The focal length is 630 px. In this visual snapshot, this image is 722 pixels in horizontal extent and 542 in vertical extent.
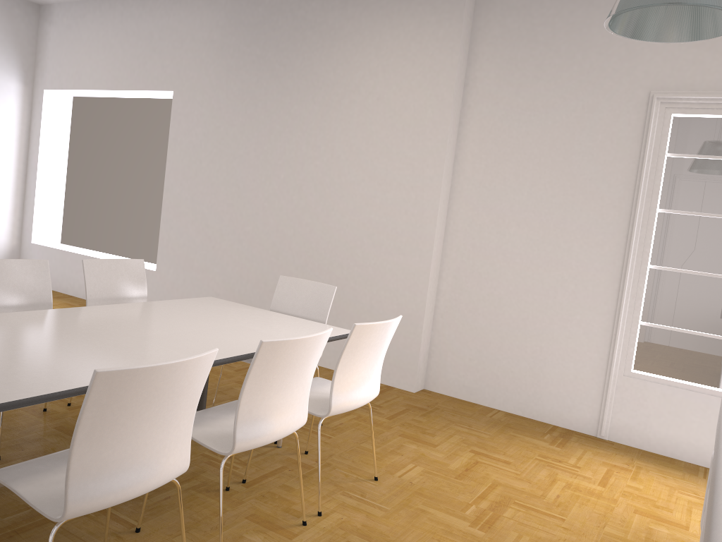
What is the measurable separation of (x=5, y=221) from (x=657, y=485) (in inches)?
303

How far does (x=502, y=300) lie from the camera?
498cm

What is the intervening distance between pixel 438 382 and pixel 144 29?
4.93m

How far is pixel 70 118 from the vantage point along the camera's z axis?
817 cm

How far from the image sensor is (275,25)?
5924mm

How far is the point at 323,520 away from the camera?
9.53 feet

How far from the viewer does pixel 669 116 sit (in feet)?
14.3

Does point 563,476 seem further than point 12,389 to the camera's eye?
Yes

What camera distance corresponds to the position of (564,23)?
15.5 ft

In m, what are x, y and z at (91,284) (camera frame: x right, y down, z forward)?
(-1.71, 0.17, 3.96)

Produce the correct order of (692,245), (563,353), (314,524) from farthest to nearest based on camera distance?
(563,353) → (692,245) → (314,524)

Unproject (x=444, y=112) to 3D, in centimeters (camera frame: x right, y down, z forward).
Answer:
(67, -117, 504)

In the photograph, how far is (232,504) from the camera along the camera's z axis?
2.95m

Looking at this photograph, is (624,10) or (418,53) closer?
(624,10)

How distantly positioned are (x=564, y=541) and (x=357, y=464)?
118 cm

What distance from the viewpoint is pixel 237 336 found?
324 centimetres

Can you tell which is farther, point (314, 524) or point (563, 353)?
point (563, 353)

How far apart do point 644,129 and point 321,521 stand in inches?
135

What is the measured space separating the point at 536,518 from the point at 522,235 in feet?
7.56

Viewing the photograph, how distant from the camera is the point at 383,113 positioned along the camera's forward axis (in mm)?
5331

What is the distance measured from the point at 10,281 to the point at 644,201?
4128 mm

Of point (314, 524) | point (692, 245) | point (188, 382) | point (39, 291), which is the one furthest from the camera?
point (692, 245)

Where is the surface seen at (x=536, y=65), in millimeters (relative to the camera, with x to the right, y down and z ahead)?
(1361, -1483, 4836)
